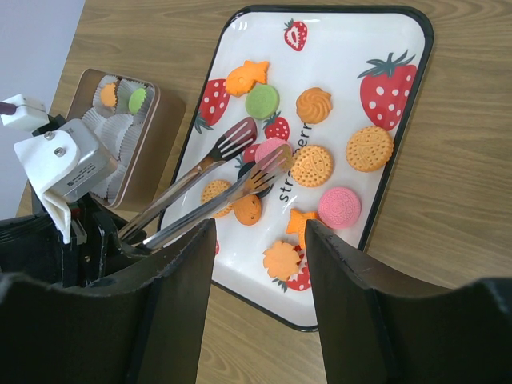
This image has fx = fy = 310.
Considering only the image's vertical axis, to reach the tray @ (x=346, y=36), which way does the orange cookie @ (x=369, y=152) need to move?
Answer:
Up.
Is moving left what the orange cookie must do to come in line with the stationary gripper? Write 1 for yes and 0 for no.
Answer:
1
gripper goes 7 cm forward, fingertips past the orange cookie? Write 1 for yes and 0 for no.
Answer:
0
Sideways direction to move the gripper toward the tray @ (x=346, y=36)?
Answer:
Right.
